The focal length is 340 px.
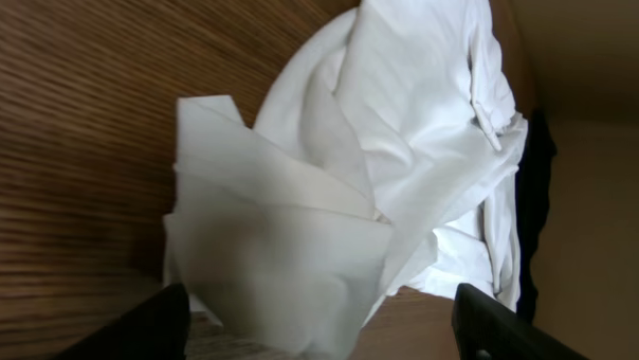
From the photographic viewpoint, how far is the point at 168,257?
114mm

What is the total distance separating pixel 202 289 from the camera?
10.5 centimetres

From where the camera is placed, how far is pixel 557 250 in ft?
2.236

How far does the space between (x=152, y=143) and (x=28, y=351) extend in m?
0.066

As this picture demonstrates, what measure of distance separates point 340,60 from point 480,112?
22.0 cm

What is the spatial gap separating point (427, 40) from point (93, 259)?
0.186 metres

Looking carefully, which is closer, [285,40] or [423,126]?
[285,40]

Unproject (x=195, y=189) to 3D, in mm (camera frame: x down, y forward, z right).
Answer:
(3, 105, -38)

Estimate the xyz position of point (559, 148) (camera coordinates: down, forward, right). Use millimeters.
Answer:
(-68, 729, 519)

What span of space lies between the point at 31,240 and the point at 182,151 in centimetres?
4.5

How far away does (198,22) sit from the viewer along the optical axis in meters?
0.122

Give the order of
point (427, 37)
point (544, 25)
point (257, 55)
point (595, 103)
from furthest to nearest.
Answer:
1. point (595, 103)
2. point (544, 25)
3. point (427, 37)
4. point (257, 55)

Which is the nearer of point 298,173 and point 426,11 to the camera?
point 298,173

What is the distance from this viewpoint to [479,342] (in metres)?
0.079

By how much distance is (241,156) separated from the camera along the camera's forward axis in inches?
4.26

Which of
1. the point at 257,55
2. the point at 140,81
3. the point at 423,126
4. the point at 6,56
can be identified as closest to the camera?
the point at 6,56

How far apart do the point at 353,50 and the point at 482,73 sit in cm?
20.7

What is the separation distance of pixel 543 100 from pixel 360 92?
67.4 centimetres

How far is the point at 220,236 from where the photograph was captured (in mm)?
104

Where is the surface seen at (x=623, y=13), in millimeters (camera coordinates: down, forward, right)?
(-214, 430, 390)

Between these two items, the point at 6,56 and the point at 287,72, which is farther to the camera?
the point at 287,72

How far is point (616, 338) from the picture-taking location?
0.597m

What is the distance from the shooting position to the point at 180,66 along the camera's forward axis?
0.388ft
